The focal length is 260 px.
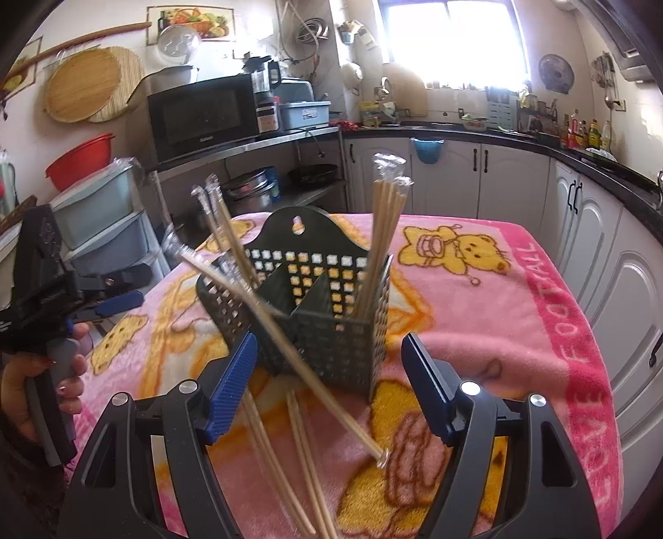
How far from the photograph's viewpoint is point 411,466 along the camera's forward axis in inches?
6.23

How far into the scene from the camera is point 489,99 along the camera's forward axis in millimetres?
1197

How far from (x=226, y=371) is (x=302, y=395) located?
0.172 meters

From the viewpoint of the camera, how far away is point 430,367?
0.089 metres

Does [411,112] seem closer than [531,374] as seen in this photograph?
No

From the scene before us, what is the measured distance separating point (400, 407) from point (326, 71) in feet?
6.607

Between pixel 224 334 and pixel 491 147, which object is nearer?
pixel 224 334

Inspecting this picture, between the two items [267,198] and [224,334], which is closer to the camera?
[224,334]

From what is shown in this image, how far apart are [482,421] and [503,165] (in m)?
1.436

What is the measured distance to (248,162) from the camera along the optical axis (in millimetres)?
1340

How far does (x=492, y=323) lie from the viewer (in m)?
0.272

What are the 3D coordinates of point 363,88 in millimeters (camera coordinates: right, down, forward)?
(274, -1454, 1620)

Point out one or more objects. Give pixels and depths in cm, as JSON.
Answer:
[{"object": "microwave", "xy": [203, 111], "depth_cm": 65.6}, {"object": "pink teddy-bear blanket", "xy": [497, 332], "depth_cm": 25.8}, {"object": "dark green perforated utensil caddy", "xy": [331, 327], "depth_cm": 18.5}]

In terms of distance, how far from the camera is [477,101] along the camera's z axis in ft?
4.154

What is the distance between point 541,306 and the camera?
271 mm

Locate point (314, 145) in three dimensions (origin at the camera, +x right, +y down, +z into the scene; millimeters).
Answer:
(-101, -871, 1590)

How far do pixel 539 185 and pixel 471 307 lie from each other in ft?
4.063

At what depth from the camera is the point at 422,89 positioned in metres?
1.434
